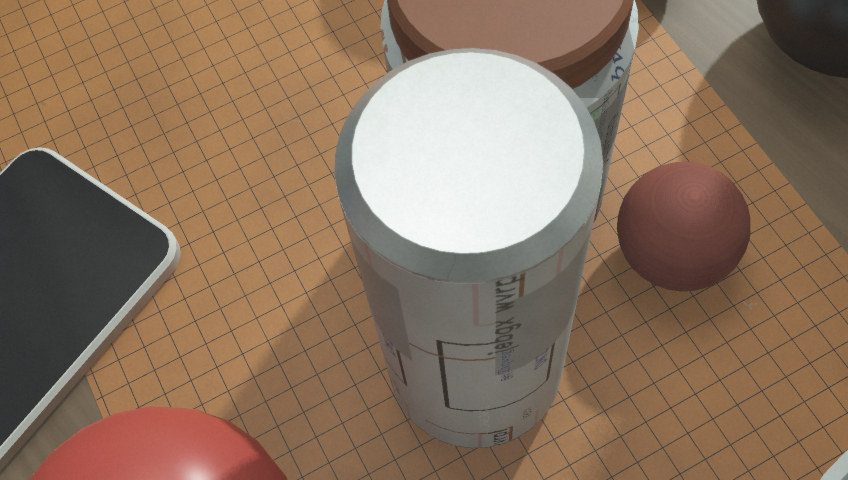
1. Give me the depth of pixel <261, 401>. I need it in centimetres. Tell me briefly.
Pixel <261, 401> appears at a camera distance of 31.8 centimetres.
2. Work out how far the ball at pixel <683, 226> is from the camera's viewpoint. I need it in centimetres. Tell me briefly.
The depth of the ball at pixel <683, 226> is 29.4 centimetres.
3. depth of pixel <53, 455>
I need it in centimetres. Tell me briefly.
Pixel <53, 455> appears at a camera distance of 25.5 centimetres.
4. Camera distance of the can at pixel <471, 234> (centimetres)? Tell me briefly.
The z-distance from the camera to the can at pixel <471, 234> is 19.0 centimetres.
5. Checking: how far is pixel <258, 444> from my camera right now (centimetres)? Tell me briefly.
Relative to the camera, pixel <258, 444> sits at a depth of 27.0 centimetres.
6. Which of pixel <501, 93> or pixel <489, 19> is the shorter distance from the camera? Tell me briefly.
For pixel <501, 93> versus pixel <489, 19>, closer to the camera is pixel <501, 93>.
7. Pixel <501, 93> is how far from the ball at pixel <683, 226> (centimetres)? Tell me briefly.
As the crow flies, the ball at pixel <683, 226> to pixel <501, 93> is 11.2 centimetres.
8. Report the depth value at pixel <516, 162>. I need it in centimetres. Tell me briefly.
In camera coordinates, pixel <516, 162> has a depth of 19.6 centimetres.
